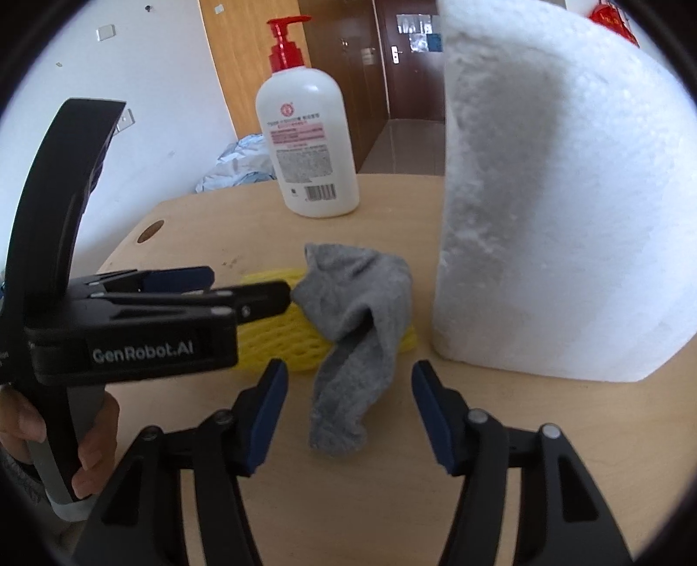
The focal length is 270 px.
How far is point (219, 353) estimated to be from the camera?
7.8 cm

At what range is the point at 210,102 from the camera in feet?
3.387

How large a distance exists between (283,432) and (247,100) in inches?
64.72

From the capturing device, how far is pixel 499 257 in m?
0.073

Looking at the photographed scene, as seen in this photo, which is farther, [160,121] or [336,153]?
[160,121]

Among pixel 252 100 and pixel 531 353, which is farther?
pixel 252 100

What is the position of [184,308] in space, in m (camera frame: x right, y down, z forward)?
(-0.058, 0.004, 0.081)

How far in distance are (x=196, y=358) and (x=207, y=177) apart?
1.383 m

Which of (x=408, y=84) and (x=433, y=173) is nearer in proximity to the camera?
(x=433, y=173)

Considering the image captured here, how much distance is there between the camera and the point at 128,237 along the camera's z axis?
34.7 centimetres

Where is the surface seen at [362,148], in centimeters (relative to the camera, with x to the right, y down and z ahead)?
(10.3, -122.7, 196.8)

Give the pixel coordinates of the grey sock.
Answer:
[362, 305]

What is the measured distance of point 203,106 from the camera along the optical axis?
0.996 metres

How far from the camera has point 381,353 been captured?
100 millimetres

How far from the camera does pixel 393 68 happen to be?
2.424 metres

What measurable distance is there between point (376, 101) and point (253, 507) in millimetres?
3117

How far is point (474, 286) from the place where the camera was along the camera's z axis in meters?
0.087

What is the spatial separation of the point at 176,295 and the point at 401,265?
11.3 cm
